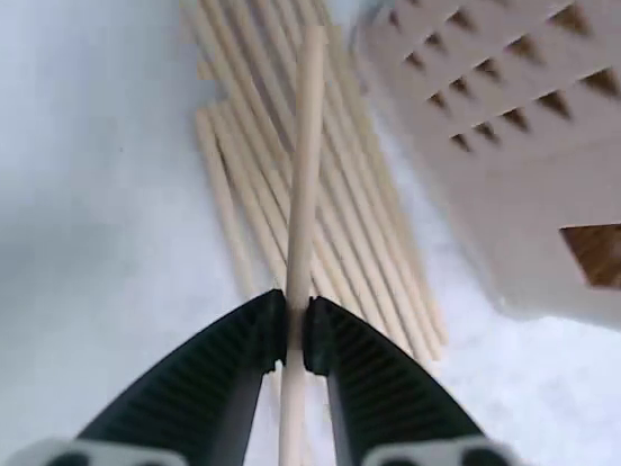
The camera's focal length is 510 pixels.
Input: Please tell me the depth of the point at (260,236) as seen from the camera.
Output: roughly 18.7 centimeters
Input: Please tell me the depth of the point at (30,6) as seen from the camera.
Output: roughly 16.8 centimeters
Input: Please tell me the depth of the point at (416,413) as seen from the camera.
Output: roughly 9.0 centimeters
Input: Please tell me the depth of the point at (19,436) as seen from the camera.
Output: roughly 17.4 centimeters
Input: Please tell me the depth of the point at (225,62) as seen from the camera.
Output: roughly 18.4 centimeters
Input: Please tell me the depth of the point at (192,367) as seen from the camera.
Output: roughly 10.2 centimeters
